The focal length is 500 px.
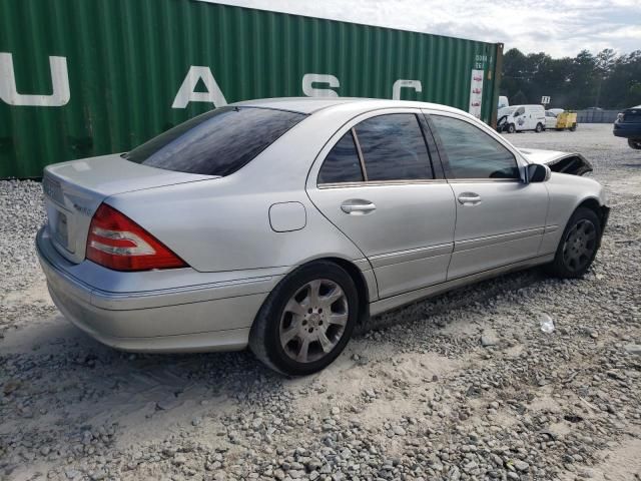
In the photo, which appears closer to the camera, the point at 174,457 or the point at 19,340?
the point at 174,457

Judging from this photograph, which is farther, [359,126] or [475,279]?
[475,279]

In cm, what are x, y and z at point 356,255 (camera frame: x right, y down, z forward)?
(20, 8, 276)

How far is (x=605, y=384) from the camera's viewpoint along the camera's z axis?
9.16 ft

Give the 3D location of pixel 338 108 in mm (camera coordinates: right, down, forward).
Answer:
(102, -766, 2920)

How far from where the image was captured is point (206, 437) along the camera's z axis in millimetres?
2316

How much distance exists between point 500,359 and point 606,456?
88 cm

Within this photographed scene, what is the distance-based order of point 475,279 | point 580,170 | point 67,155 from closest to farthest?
point 475,279 < point 580,170 < point 67,155

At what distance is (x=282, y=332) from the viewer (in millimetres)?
2609

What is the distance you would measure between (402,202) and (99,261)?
165 cm

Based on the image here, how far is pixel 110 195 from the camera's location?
2215 millimetres

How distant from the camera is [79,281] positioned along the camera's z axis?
90.7 inches

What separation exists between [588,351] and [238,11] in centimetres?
680

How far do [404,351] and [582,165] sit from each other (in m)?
3.22

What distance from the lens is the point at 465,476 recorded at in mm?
2096

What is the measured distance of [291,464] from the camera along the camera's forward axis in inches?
84.5

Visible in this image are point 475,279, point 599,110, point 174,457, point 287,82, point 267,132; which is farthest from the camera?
point 599,110

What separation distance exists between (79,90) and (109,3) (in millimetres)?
1245

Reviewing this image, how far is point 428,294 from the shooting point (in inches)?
130

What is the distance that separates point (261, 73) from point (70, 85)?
284 centimetres

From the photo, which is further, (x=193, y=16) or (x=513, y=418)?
(x=193, y=16)

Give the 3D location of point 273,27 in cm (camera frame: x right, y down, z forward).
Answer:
(-74, -339, 799)

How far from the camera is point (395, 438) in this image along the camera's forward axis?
2.33 m
